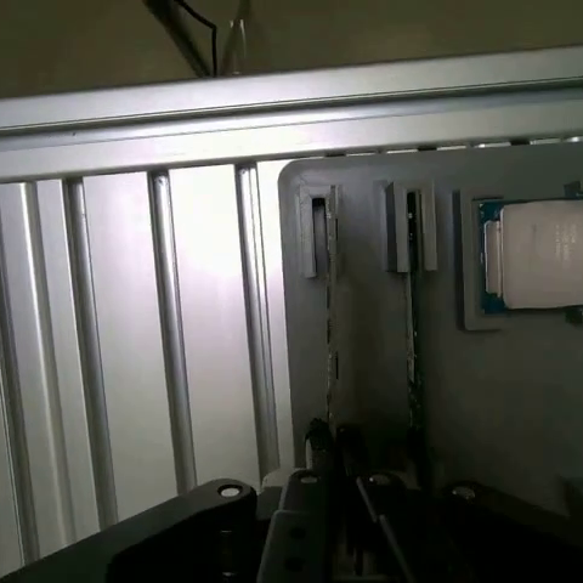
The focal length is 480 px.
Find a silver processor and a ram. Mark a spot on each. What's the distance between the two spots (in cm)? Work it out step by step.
Silver processor: pixel (545, 253), depth ≈ 18.4 cm
Ram: pixel (329, 352), depth ≈ 19.1 cm
Difference across the image ≈ 9.2 cm
Depth difference = 19.1 - 18.4 = 0.7 cm
Straight-line distance = √(difference across the image² + depth difference²) = √(9.2² + 0.7²) = 9.2 cm
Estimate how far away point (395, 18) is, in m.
1.047
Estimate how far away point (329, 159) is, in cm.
20.0
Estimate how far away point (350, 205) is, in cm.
19.7
